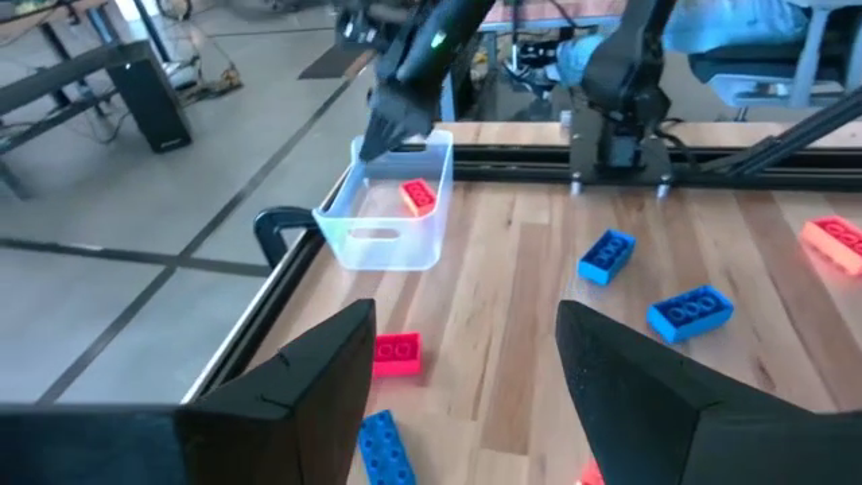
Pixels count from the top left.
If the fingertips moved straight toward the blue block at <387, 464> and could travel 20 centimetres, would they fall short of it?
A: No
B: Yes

B: Yes

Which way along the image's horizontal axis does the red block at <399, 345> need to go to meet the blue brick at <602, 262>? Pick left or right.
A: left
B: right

B: right

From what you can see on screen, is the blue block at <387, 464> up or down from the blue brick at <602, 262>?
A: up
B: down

B: down

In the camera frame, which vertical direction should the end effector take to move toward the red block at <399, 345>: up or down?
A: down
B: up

A: down

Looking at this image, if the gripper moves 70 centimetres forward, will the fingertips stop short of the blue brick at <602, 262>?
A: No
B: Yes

A: No

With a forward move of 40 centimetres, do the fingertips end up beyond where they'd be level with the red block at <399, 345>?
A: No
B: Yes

B: Yes

